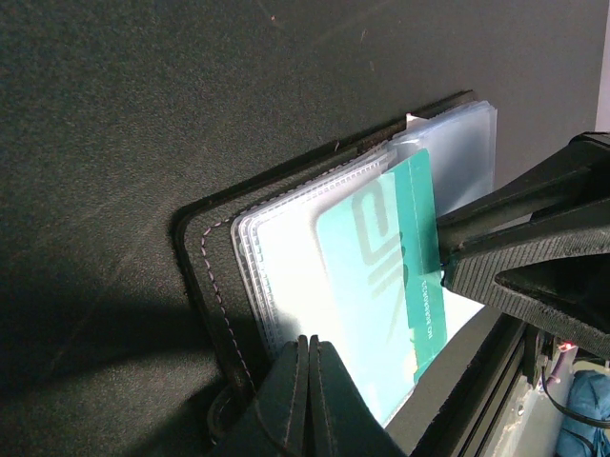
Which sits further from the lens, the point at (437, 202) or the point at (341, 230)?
the point at (437, 202)
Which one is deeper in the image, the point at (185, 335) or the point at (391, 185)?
the point at (391, 185)
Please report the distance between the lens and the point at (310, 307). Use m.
roughly 0.094 m
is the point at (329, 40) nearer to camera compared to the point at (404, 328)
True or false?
true
